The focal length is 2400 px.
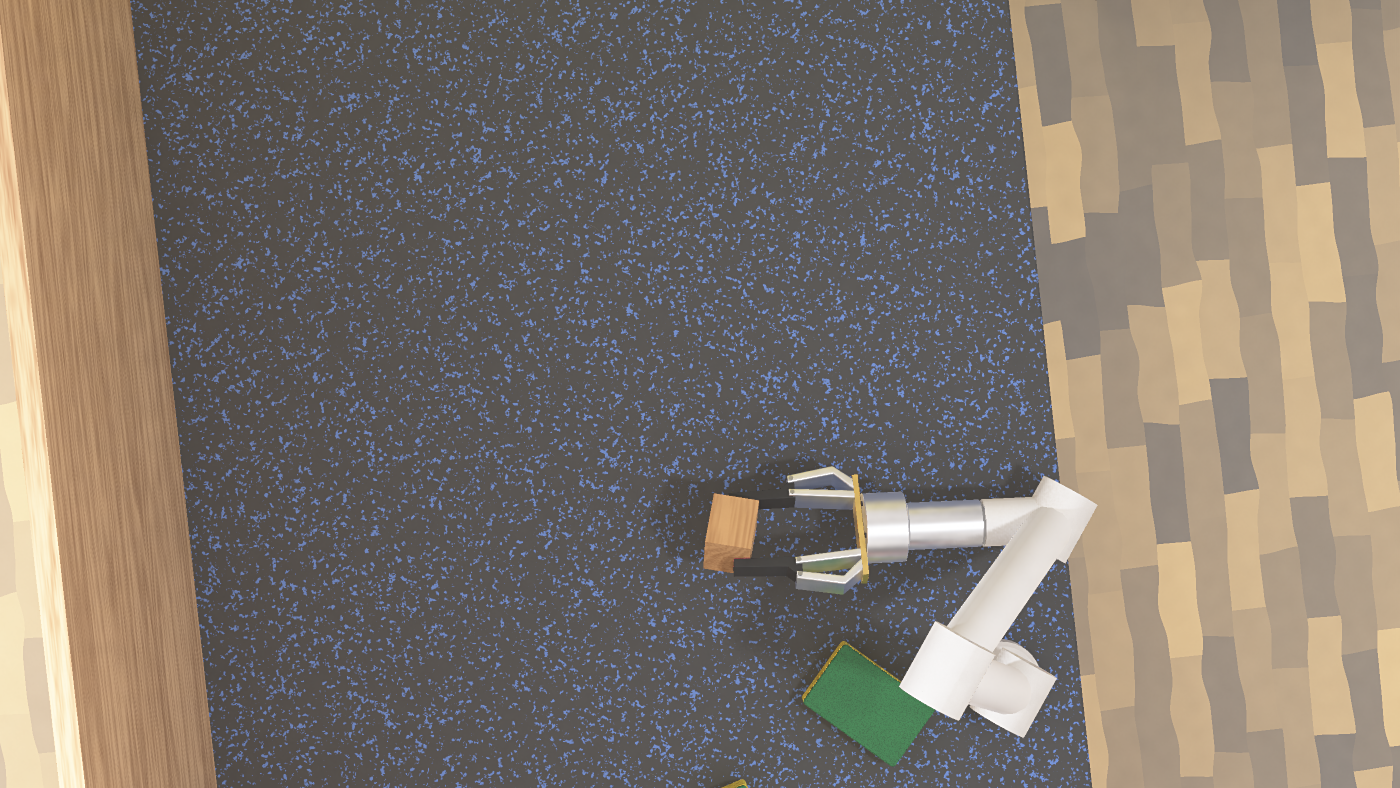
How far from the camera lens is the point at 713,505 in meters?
2.27

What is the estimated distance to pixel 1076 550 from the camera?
9.813 feet

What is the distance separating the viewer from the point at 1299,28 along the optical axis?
298.5 cm

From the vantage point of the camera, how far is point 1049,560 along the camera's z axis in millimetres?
2224

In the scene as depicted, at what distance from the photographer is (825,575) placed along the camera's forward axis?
225.4cm

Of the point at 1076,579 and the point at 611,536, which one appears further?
the point at 1076,579

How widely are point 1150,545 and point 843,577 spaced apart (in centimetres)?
85.3

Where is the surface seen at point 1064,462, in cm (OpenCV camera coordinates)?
(45.4, 8.5, 299.0)

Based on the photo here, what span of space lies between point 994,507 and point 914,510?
0.08 metres

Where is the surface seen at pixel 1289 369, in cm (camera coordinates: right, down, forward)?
(73.4, -3.0, 299.0)

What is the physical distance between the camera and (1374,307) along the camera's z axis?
299.0 centimetres

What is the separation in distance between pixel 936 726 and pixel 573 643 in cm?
36.8

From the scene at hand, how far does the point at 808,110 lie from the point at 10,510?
121.8 centimetres

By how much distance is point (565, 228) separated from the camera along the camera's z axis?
2.37 metres

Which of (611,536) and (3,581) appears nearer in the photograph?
(611,536)

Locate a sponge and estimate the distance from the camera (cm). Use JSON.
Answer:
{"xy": [867, 704], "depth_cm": 234.1}

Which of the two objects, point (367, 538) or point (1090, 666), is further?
point (1090, 666)

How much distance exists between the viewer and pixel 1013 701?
2.19 metres
